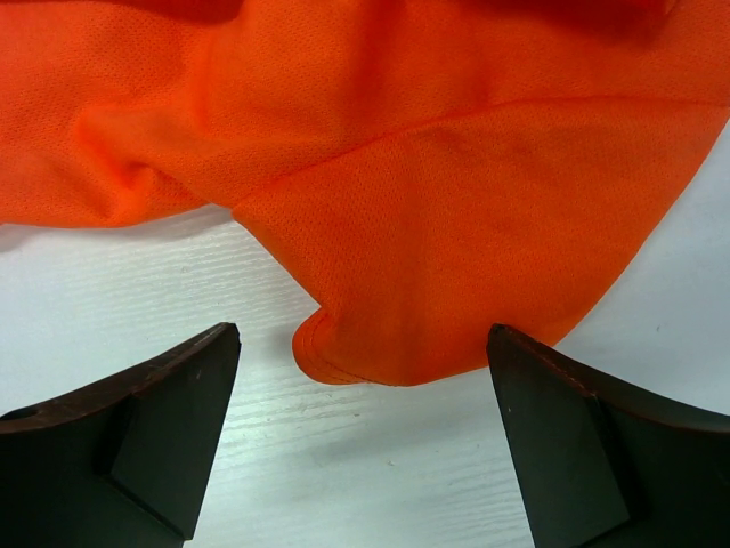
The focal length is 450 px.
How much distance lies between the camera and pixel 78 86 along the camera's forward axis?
0.518ft

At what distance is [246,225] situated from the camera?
5.40 inches

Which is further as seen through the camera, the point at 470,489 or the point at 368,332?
the point at 470,489

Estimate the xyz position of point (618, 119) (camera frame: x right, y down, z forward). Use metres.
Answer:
(0.080, -0.047, 0.138)

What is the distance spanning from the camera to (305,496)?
0.18 m

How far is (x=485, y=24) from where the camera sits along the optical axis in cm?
15.2

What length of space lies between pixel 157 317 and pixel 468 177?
0.422ft

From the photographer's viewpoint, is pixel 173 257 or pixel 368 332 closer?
pixel 368 332

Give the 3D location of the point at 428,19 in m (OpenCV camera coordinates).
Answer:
(0.023, -0.086, 0.153)

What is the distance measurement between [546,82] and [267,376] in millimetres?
147

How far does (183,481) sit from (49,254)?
0.398ft

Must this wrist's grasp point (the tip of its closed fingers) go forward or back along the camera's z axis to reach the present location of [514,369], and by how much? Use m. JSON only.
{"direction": "back", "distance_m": 0.027}

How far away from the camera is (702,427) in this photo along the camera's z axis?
6.3cm

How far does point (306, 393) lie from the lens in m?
0.18

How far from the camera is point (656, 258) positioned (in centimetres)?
16.3

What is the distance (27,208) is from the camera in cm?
15.3

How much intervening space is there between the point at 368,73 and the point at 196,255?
9.2 centimetres

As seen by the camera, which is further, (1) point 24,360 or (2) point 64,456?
(1) point 24,360

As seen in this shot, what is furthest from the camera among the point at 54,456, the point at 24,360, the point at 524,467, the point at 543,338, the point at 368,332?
the point at 24,360

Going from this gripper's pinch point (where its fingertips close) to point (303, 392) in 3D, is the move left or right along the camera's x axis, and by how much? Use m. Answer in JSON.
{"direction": "left", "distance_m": 0.022}

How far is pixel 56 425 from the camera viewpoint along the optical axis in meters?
0.07

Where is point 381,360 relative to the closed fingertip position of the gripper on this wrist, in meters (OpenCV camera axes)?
(0.006, 0.007, -0.007)

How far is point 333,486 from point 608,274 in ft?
0.43

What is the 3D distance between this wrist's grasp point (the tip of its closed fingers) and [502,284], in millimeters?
51

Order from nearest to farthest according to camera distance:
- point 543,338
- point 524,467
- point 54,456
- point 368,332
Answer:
1. point 54,456
2. point 524,467
3. point 368,332
4. point 543,338

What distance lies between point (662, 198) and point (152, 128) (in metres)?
0.17

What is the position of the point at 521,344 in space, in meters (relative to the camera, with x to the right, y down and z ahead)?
(0.042, 0.019, 0.118)
